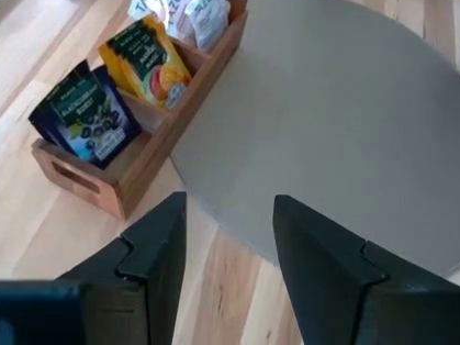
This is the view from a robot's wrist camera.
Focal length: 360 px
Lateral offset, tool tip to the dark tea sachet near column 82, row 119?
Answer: It comes to 3.9in left.
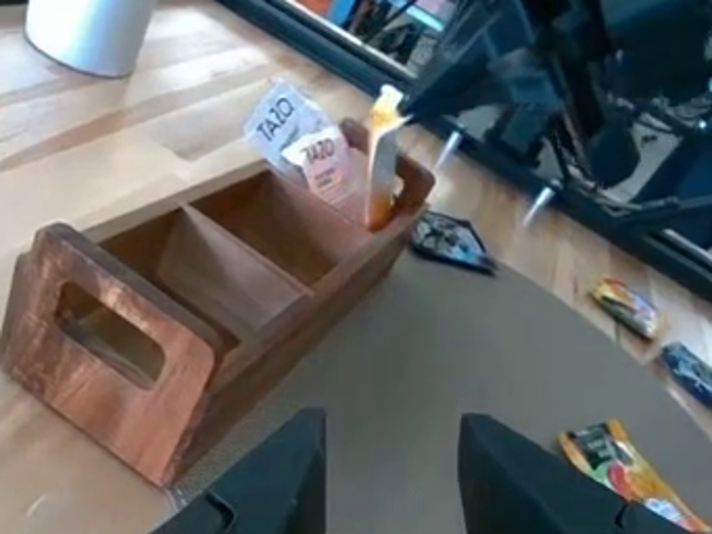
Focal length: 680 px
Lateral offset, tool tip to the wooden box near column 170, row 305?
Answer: It comes to 2.5in left.
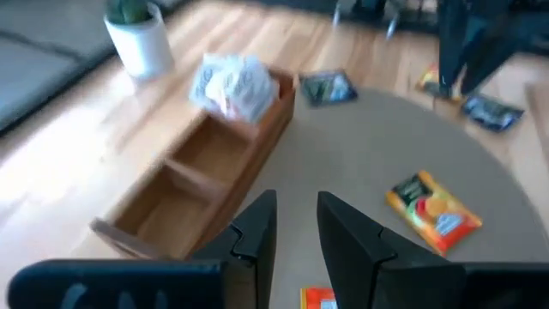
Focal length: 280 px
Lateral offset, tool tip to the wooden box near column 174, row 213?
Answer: It comes to 4.4in left.
